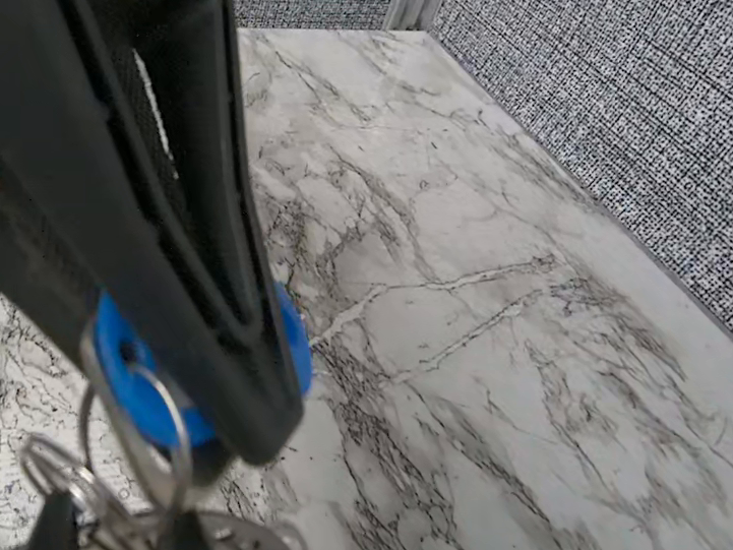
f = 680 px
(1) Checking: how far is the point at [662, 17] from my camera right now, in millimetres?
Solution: 664
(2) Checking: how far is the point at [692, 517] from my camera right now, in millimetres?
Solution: 485
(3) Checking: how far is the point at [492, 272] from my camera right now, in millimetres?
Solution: 571
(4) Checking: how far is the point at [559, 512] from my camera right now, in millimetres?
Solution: 450
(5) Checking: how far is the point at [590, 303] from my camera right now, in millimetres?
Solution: 584
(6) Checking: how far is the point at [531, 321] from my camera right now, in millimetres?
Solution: 548
